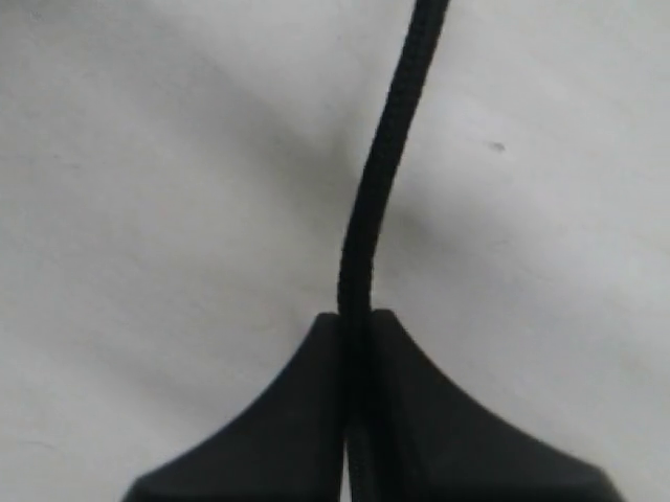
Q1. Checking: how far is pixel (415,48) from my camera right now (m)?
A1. 0.107 metres

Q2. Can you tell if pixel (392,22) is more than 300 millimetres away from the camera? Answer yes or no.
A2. no

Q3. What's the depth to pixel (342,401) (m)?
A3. 0.098 metres

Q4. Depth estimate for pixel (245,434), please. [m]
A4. 0.068 metres

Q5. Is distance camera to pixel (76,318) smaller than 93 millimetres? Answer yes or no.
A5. no

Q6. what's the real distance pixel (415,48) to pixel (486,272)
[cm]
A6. 6.8 centimetres

